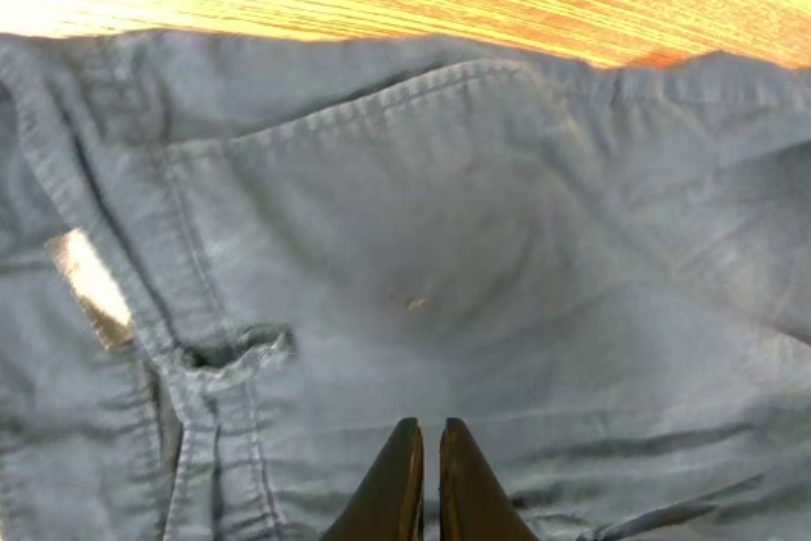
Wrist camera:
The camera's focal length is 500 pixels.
the cloth at (429, 228) fingertip range: 0.120 m
